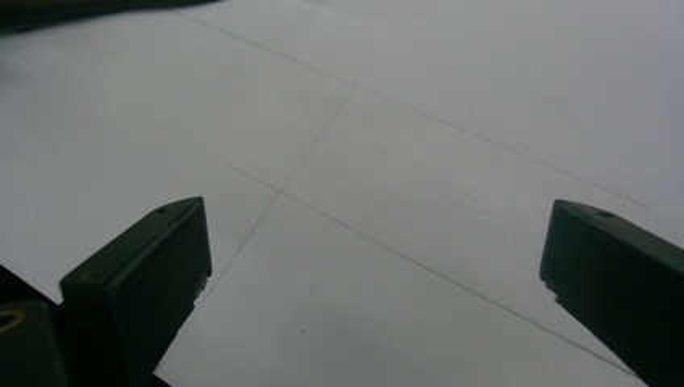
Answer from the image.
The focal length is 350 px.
I'd like the distance from the camera to point (307, 118).
[1] 0.071m [2] 0.228m [3] 0.408m [4] 0.128m

[2]

Checking: how far is point (216, 355) from my camera right now?
[1] 0.280m [2] 0.467m [3] 0.776m [4] 0.169m

[4]

is point (567, 158) further away than 0.4m from cam
[1] Yes [2] No

[2]

Which one is closer up, point (638, 60) or point (647, 315)?
[1] point (638, 60) [2] point (647, 315)

[2]

What depth would a depth sensor at the camera report for point (500, 42)?
[1] 0.257m [2] 0.153m

[1]

